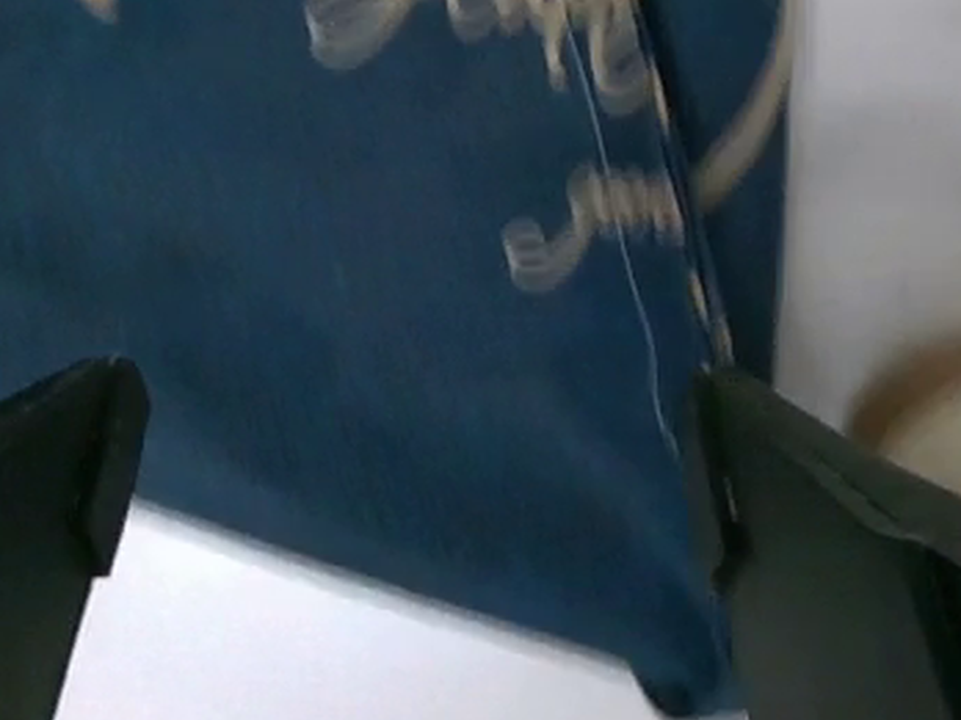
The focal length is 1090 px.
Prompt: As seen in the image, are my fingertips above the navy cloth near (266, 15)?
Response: no

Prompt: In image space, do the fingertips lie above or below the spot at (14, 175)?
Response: below

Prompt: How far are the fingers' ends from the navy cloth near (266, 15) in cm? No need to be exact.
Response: 14

